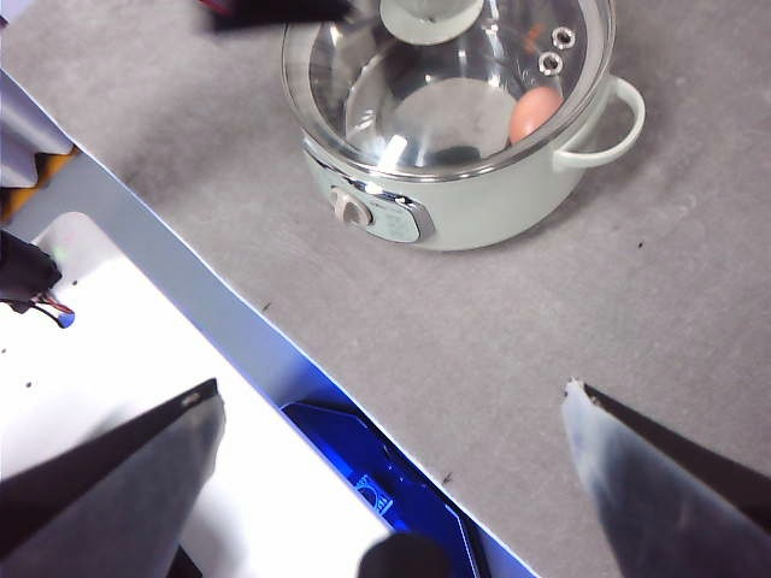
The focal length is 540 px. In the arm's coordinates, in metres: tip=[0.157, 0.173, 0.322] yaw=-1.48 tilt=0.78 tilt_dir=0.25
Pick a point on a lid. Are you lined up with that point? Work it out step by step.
Lid: at (413, 89)
Going straight down, the gripper lands at: (450, 476)
Error right in the image ≈ -0.024 m
Error up in the image ≈ 0.345 m
Image right, in the arm's axes = (cos(yaw), sin(yaw)) = (cos(-1.48), sin(-1.48)) = (0.091, -0.996)
Image up, in the arm's axes = (-sin(yaw), cos(yaw)) = (0.996, 0.091)
Move = error right × image right + error up × image up = -0.024 × (0.091, -0.996) + 0.345 × (0.996, 0.091) = (0.341, 0.055) m
Goal = tip + move = (0.157, 0.173) + (0.341, 0.055) = (0.498, 0.228) m
Distance to move = √(0.341² + 0.055²) = 0.345 m
Lined up (within 0.02 m)? 0.345 ≥ 0.02, so no
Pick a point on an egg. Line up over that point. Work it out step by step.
Egg: at (539, 102)
Going straight down, the gripper lands at: (450, 476)
Error right in the image ≈ 0.078 m
Error up in the image ≈ 0.262 m
Image right, in the arm's axes = (cos(yaw), sin(yaw)) = (cos(-1.48), sin(-1.48)) = (0.091, -0.996)
Image up, in the arm's axes = (-sin(yaw), cos(yaw)) = (0.996, 0.091)
Move = error right × image right + error up × image up = 0.078 × (0.091, -0.996) + 0.262 × (0.996, 0.091) = (0.268, -0.054) m
Goal = tip + move = (0.157, 0.173) + (0.268, -0.054) = (0.425, 0.119) m
Distance to move = √(0.268² + (-0.054)²) = 0.273 m
Lined up already (within 0.02 m)? 0.273 ≥ 0.02, so no
